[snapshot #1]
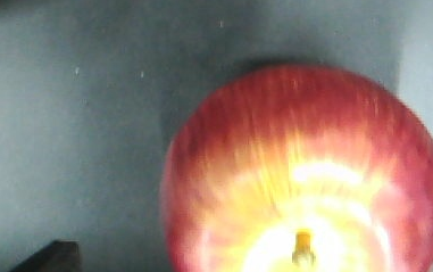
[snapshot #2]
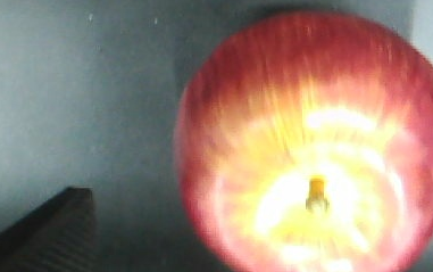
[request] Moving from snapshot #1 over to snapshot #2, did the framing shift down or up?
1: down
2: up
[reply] 1: down
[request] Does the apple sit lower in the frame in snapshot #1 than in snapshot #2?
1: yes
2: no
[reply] 1: yes
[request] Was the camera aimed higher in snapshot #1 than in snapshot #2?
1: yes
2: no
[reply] 1: yes
